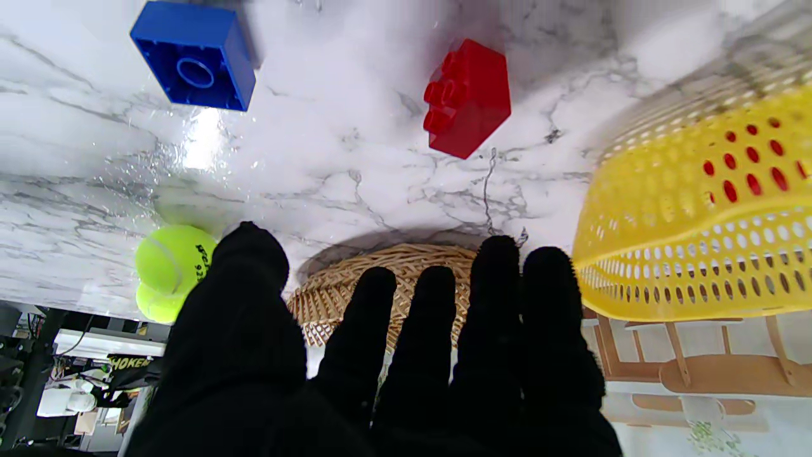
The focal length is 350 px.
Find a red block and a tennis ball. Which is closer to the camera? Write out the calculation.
Red block: pixel (466, 96), depth ~ 12.6 cm
Tennis ball: pixel (173, 254), depth ~ 28.0 cm
Depths: 12.6 < 28.0
Closer to the camera: red block
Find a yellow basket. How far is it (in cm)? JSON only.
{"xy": [692, 251], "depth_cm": 24.2}
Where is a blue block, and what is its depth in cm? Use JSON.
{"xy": [187, 37], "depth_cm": 11.8}
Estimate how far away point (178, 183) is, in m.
0.246
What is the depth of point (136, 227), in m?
0.321
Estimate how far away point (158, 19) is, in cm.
12.0
